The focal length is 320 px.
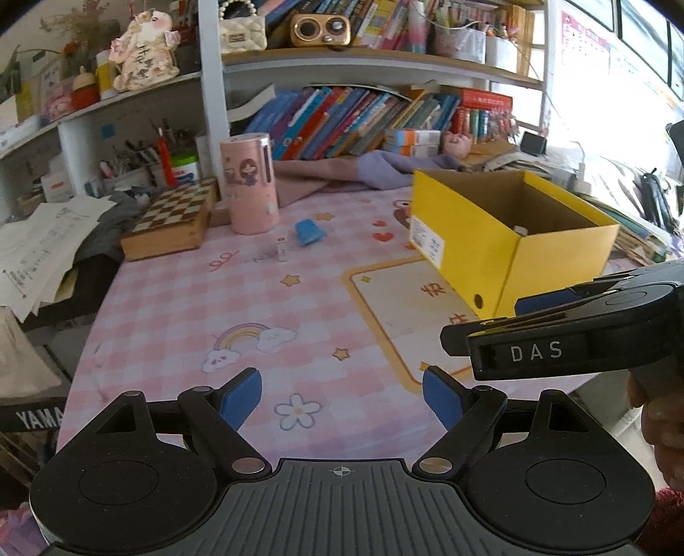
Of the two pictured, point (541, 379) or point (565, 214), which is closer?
point (541, 379)

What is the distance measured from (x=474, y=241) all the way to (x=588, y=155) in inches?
58.55

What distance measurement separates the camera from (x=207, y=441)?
68mm

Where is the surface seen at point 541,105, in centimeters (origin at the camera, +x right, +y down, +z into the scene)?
(64.1, -61.5, 75.7)

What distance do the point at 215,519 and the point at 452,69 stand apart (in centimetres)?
105.2

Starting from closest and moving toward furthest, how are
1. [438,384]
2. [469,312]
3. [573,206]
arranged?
[438,384]
[469,312]
[573,206]

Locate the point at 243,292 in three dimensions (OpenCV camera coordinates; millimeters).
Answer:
(-132, -3, 406)

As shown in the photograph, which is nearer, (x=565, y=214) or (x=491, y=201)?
(x=565, y=214)

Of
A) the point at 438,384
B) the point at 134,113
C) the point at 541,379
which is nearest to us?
the point at 438,384

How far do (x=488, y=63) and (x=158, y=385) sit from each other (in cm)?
101.5

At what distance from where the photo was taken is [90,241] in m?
0.447

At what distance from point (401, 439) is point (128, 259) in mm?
523

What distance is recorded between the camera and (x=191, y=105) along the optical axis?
75.0 cm

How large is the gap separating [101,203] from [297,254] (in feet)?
1.450

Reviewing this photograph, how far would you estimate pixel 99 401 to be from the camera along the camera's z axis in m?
0.258

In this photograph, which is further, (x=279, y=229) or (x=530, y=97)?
(x=530, y=97)

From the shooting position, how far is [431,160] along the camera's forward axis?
0.776 meters

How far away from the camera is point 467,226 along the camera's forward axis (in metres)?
0.349

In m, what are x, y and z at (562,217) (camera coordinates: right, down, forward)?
(0.364, -0.128, 0.430)

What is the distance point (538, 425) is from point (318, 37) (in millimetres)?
776

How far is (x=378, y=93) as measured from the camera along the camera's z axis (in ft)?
2.362

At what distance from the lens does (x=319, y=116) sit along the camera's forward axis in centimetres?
71.5

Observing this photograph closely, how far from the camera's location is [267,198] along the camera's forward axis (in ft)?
1.681
